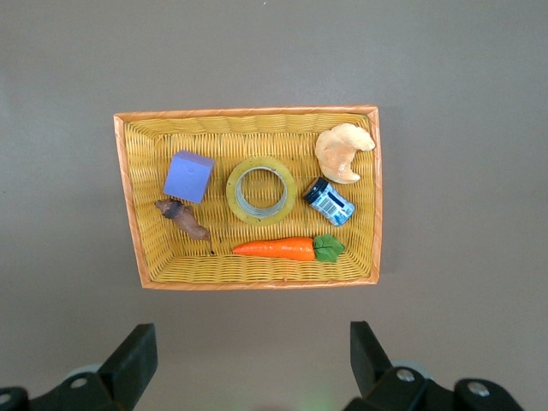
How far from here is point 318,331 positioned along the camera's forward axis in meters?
0.624

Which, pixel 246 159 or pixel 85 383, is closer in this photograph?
pixel 85 383

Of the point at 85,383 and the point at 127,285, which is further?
the point at 127,285

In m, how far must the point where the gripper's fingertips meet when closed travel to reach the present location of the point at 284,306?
0.468

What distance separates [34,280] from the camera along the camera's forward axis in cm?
60.8

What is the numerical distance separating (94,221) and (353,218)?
0.454 meters

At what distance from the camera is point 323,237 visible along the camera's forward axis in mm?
568

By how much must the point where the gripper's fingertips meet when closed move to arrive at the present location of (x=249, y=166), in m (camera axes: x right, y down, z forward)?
(-0.031, -0.123, 0.354)

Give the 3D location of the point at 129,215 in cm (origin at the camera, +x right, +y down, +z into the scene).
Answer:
(-22.6, 1.3, 50.8)

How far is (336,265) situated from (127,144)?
38.5cm

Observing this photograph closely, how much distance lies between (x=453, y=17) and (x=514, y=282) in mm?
469

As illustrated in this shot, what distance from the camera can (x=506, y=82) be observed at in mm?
529

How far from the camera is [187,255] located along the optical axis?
23.27 inches

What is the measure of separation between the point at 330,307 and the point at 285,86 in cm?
39.9

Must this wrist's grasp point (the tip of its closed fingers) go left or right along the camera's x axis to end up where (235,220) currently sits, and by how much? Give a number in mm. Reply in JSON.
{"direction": "left", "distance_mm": 60}

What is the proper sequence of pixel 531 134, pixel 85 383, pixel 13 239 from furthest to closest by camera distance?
pixel 13 239, pixel 531 134, pixel 85 383

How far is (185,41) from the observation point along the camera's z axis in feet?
1.715

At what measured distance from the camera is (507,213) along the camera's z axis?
1.881 feet

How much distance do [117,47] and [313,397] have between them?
0.725 metres

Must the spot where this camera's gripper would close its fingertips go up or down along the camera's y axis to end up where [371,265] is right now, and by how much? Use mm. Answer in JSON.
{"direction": "down", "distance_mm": 37}

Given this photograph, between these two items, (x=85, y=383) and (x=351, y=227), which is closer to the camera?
(x=85, y=383)

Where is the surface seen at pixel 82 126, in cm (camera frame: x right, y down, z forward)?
(-32.5, -13.5, 55.2)

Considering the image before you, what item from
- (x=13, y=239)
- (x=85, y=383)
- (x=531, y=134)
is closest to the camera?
(x=85, y=383)

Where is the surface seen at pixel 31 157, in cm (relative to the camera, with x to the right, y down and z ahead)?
(-42.1, -8.5, 56.3)

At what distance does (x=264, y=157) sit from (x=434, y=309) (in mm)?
423

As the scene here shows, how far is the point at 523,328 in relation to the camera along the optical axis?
2.028 ft

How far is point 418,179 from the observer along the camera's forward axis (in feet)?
1.849
